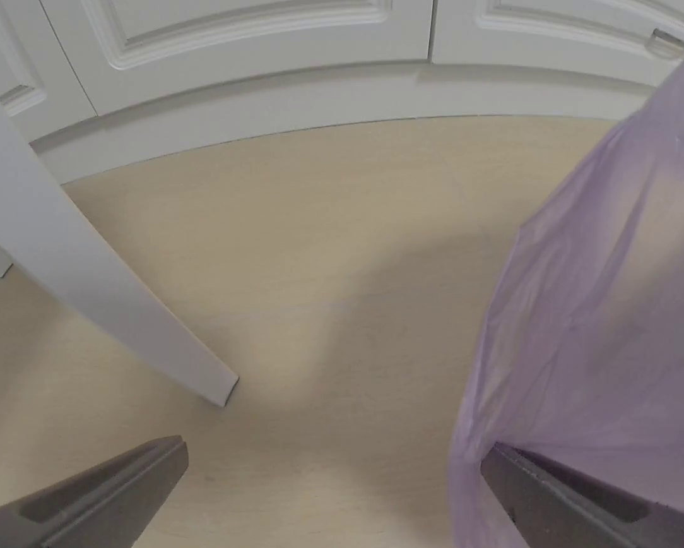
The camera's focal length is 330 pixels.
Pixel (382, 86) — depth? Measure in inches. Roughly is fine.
That's 15 inches.
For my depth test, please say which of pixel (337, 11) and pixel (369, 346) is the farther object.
pixel (337, 11)
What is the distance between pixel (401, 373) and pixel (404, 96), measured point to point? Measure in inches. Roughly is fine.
Roughly 13 inches in a straight line.
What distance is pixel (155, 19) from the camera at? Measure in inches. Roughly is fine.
Close to 10 inches.
